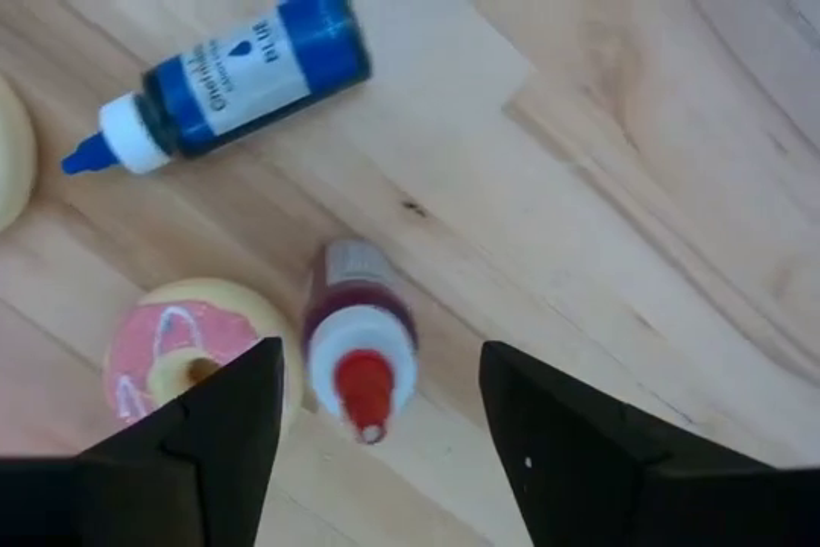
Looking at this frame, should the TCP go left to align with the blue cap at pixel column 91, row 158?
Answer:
yes
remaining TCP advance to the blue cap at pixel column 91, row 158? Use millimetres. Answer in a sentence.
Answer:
Looking down the gripper's axis, the fingertips are behind the blue cap at pixel column 91, row 158 by 89 millimetres.
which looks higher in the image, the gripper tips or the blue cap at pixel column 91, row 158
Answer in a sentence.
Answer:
In the image, the blue cap at pixel column 91, row 158 appears higher than the gripper tips.
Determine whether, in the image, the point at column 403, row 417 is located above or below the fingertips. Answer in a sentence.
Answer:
The point at column 403, row 417 appears below the fingertips in the image.
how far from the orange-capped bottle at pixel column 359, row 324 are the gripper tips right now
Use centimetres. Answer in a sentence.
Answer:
From the end effector fingertips to the orange-capped bottle at pixel column 359, row 324 it is 1.8 centimetres.
